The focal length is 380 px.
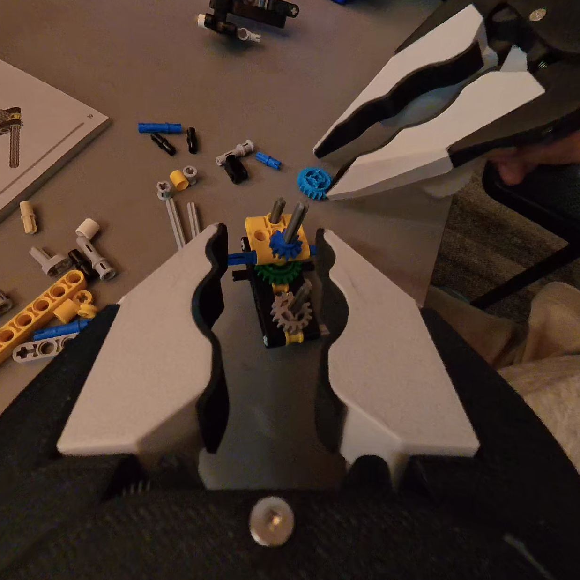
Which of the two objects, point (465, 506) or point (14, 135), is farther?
point (14, 135)

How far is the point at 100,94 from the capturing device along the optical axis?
0.21 meters

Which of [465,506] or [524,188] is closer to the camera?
[465,506]

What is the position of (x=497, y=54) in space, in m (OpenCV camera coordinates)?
(0.105, -0.120, 0.187)

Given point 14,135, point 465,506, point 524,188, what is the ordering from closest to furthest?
point 465,506 < point 14,135 < point 524,188

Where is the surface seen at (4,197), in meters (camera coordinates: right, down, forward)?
(-0.133, -0.043, 0.169)

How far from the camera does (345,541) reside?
5.1cm

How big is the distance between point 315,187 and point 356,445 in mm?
164

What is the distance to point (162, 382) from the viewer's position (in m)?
0.07

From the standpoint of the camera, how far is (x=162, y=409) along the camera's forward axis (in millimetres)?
69

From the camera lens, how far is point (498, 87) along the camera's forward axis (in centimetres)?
15.9

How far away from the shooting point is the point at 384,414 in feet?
0.23

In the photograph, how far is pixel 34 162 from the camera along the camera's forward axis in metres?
0.18

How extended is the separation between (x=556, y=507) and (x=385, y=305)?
0.05 m

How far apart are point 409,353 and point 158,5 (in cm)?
30.7

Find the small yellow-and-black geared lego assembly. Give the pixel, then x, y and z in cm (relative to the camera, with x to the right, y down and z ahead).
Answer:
(281, 281), at (-0.4, -0.4, 16.8)

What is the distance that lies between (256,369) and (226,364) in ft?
0.04

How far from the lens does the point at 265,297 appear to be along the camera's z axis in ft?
0.55
